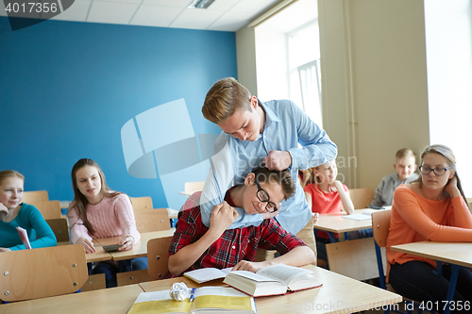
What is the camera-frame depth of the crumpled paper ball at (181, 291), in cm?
121.8
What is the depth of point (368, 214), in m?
3.045
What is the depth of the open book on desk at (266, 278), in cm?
129.1
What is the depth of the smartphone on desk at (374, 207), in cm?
354.7
